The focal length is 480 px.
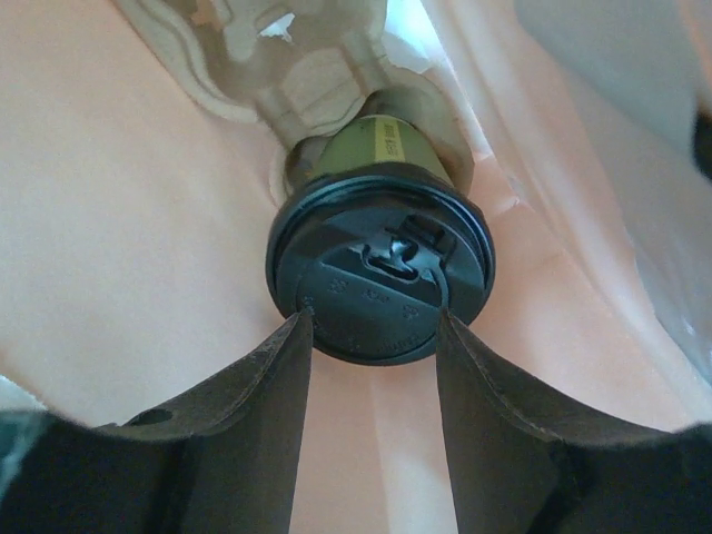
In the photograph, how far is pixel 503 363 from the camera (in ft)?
0.331

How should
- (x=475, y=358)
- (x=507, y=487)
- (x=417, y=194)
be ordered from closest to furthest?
(x=507, y=487)
(x=475, y=358)
(x=417, y=194)

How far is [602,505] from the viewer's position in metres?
0.046

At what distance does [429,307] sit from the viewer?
184mm

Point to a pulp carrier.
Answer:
(280, 56)

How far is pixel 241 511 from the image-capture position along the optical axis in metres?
0.073

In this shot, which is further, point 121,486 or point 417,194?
point 417,194

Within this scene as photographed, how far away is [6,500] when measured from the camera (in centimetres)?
3.2

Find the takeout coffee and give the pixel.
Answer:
[381, 261]

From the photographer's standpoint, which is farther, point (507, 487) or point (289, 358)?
point (289, 358)

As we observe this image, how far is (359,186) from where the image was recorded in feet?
0.559

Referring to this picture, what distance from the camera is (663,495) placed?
3.7 cm

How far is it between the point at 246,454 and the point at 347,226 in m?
0.107

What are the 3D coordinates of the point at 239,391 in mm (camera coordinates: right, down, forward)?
(-21, 22, 87)

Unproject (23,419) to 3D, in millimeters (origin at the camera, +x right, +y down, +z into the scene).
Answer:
(-24, 11, 35)

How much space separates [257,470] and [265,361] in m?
0.026

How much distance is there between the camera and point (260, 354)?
106 millimetres
